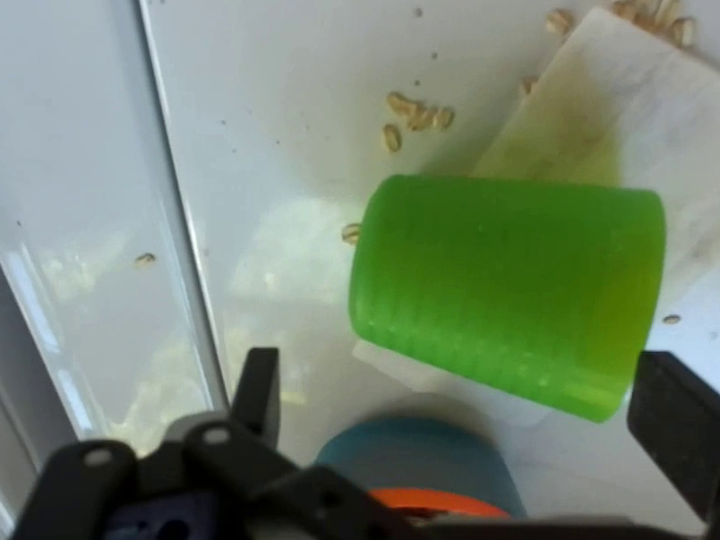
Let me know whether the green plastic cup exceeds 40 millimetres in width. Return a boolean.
True
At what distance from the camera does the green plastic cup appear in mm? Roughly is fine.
181 millimetres.
